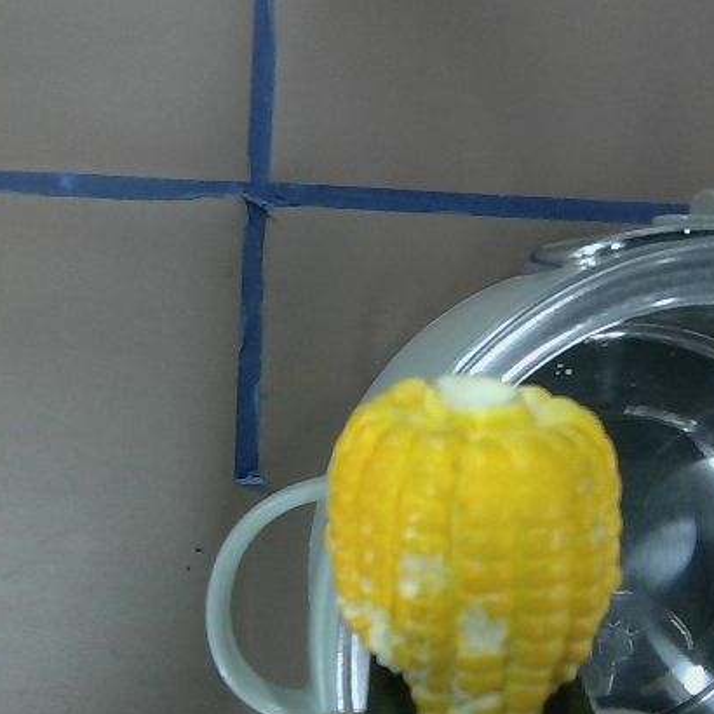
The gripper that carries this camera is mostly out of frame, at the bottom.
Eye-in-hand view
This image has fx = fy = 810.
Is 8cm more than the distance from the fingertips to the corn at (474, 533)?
yes
